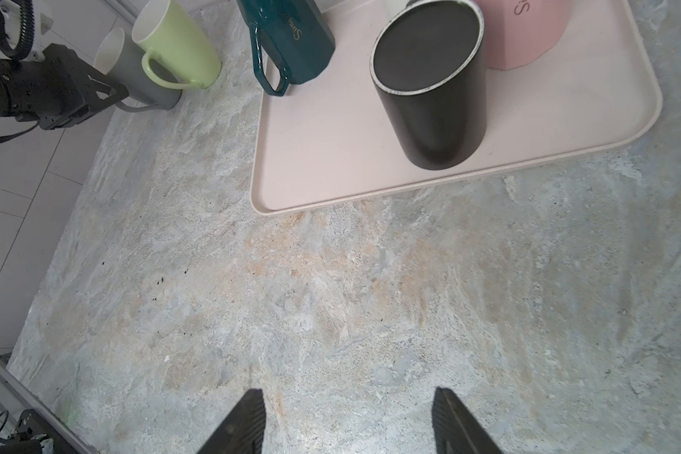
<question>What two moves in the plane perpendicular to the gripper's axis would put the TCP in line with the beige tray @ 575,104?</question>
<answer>You'd move 19.2 centimetres right and 6.9 centimetres up.</answer>
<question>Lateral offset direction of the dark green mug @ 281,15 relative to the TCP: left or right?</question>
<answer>Left, that's it.</answer>
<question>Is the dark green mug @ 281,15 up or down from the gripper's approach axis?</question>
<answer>You'd move up.</answer>
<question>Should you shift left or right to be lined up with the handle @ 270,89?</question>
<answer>Left, no doubt.</answer>
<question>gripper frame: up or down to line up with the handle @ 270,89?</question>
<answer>For pointing at the handle @ 270,89, the required vertical shift in the end effector's frame is up.</answer>
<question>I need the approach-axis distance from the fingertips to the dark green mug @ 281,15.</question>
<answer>Roughly 33.6 centimetres.</answer>
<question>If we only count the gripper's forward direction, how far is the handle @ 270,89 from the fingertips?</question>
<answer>Something like 36.9 centimetres.</answer>
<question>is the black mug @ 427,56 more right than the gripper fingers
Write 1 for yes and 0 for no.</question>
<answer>1</answer>
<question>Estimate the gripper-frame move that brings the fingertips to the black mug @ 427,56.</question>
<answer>You'd move 5.4 centimetres right, 10.0 centimetres up and 17.9 centimetres forward.</answer>
